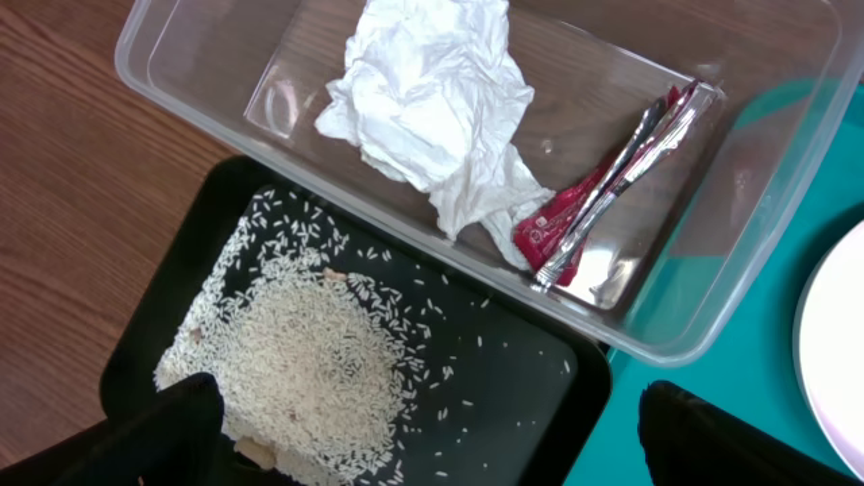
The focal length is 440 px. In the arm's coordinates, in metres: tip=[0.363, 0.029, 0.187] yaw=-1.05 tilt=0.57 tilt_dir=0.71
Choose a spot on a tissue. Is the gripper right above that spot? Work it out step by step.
Tissue: pixel (432, 95)
Going straight down, the gripper lands at: (466, 325)
Gap right in the image ≈ -0.019 m
Gap up in the image ≈ 0.141 m
Image right, in the arm's axes = (cos(yaw), sin(yaw)) = (cos(-1.05), sin(-1.05)) = (0.498, -0.867)
Image up, in the arm's axes = (-sin(yaw), cos(yaw)) = (0.867, 0.498)
Move = gap right × image right + gap up × image up = -0.019 × (0.498, -0.867) + 0.141 × (0.867, 0.498) = (0.113, 0.087) m
Goal = tip + move = (0.363, 0.029) + (0.113, 0.087) = (0.476, 0.116) m
Distance to move = √(0.113² + 0.087²) = 0.143 m
Lined up (within 0.02 m)? 0.143 ≥ 0.02, so no
